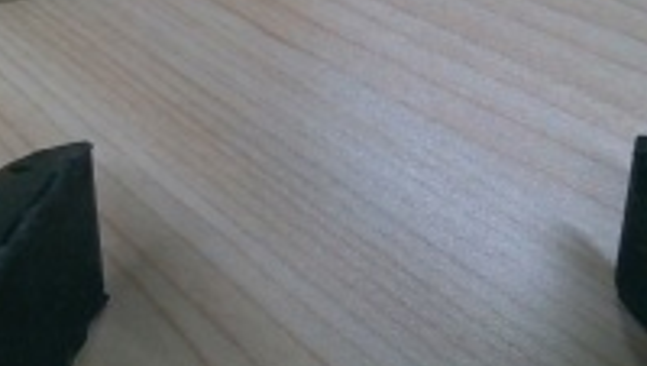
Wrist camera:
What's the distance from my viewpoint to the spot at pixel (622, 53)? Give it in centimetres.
About 12.5 centimetres from the camera.

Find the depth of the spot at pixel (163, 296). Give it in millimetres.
105 millimetres from the camera.

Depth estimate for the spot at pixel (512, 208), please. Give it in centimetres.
The spot at pixel (512, 208) sits about 11.2 centimetres away.

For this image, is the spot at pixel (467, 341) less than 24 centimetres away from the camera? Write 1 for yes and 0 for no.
1

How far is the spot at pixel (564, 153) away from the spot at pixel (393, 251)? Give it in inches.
Just about 1.3 inches.

